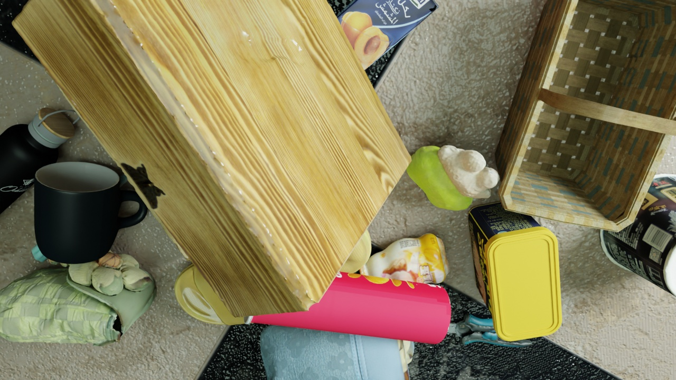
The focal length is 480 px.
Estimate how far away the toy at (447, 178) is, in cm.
55.0
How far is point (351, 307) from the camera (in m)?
0.505
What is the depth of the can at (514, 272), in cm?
58.2
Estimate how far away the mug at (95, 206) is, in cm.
56.9
